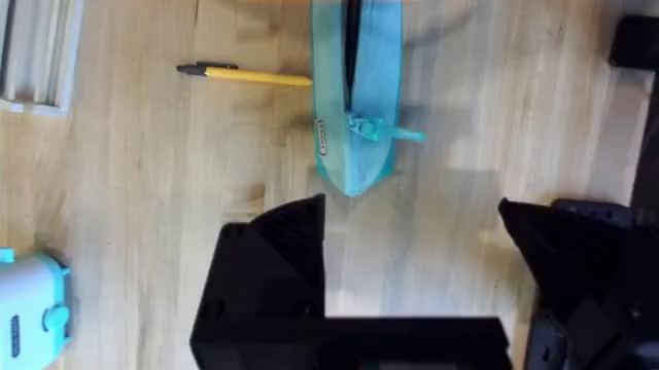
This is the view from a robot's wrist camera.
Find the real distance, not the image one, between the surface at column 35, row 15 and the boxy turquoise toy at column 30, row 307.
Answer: 30.7 cm
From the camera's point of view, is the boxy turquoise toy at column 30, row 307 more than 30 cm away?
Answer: yep
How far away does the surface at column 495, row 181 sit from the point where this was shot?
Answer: 37.8 cm
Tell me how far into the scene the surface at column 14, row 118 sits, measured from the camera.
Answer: 43.2 cm
